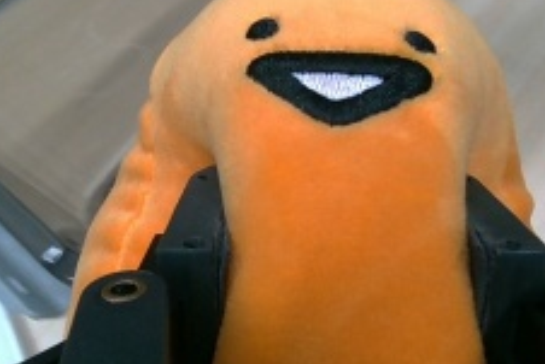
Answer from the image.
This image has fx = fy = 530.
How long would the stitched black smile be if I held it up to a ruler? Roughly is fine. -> ~3 cm
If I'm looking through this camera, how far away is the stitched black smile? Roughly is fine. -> ~9 cm
